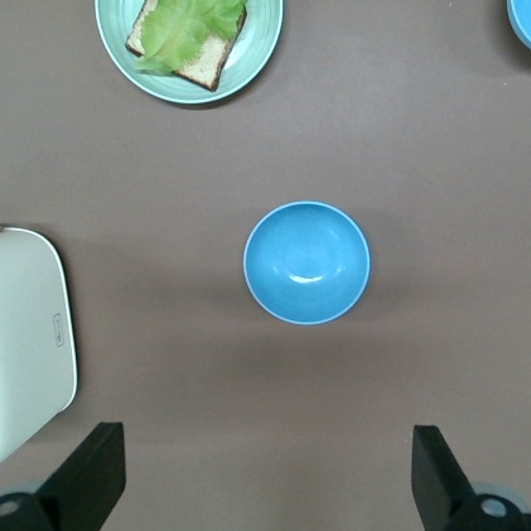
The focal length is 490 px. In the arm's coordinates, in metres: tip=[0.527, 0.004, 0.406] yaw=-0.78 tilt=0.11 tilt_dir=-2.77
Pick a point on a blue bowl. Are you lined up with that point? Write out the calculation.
Blue bowl: at (307, 257)
Spot straight below the gripper: (308, 241)
Error right in the picture: about -0.002 m
Error up in the picture: about -0.020 m
Picture right, in the arm's axes = (cos(yaw), sin(yaw)) = (cos(-0.78), sin(-0.78)) = (0.711, -0.703)
Picture up, in the arm's axes = (-sin(yaw), cos(yaw)) = (0.703, 0.711)
Move = error right * picture right + error up * picture up = -0.002 * (0.711, -0.703) + (-0.020) * (0.703, 0.711) = (-0.015, -0.013) m
New position = tip + move = (0.527, 0.004) + (-0.015, -0.013) = (0.512, -0.009) m
Length of the move = sqrt((-0.015)^2 + (-0.013)^2) = 0.01985 m
Lined up (within 0.02 m)? 0.01985 < 0.02, so yes
